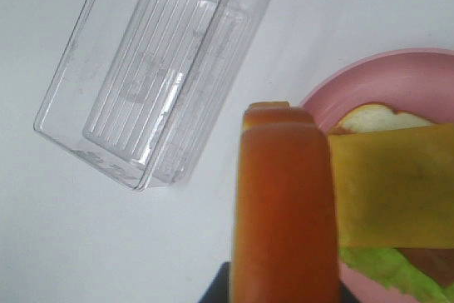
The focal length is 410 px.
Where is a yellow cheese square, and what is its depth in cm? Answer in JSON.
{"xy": [402, 196], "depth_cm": 27.4}
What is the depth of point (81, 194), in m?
0.419
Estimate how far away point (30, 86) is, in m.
0.454
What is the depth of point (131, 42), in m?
0.409
